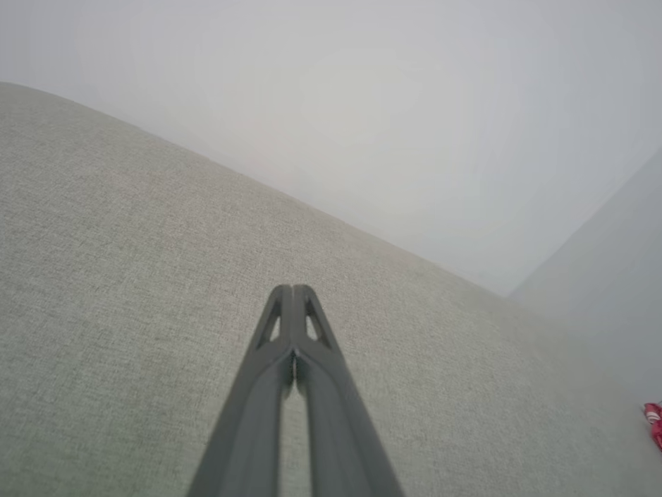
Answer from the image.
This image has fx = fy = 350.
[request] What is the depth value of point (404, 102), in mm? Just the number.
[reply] 596
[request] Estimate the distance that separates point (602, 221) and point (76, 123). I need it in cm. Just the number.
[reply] 98.2
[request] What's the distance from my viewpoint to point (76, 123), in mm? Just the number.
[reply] 348
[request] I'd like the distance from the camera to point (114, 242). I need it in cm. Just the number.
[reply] 23.7
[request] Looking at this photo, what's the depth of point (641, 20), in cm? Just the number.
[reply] 55.7
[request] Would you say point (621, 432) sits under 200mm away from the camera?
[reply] No
